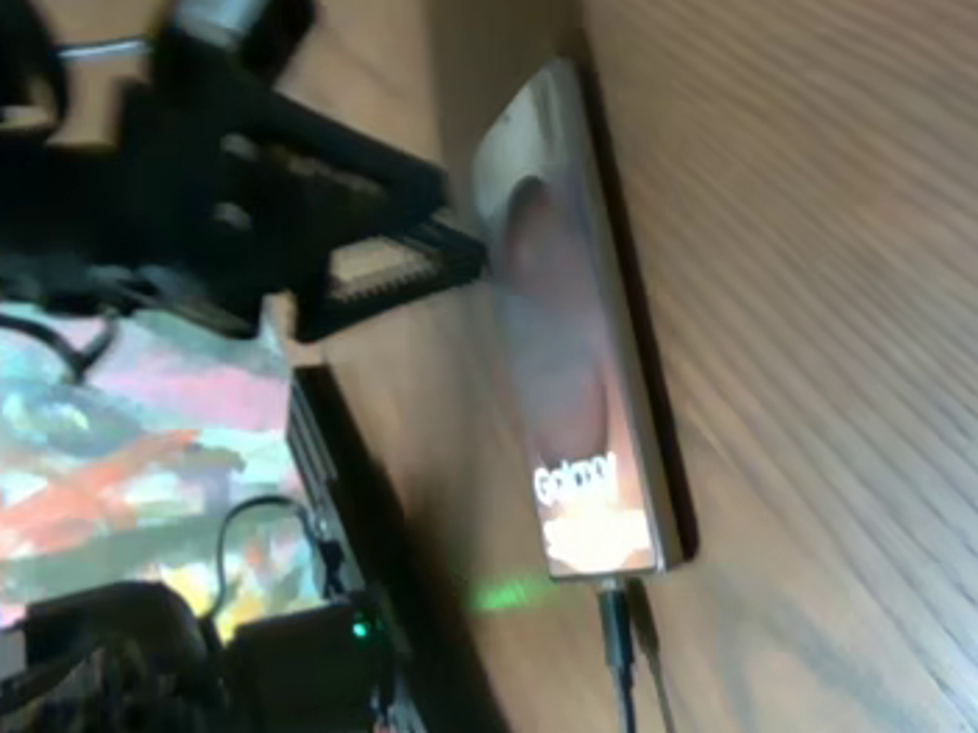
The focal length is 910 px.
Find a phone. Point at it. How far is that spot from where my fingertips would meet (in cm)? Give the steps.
Where the fingertips would meet: pixel (572, 679), depth ≈ 9.5 cm
Phone: pixel (597, 486), depth ≈ 27.5 cm
Forward = object depth - fingertip depth = 27.5 - 9.5 = 18.0 cm
Right of the fingertips ≈ 0.7 cm
Down from the fingertips ≈ 0.7 cm
Straight-line distance = √(forward² + right² + down²) = √(18.0² + 0.7² + 0.7²) = 18.0 cm
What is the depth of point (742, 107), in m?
0.223
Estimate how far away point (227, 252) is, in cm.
26.0
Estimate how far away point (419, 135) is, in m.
0.406
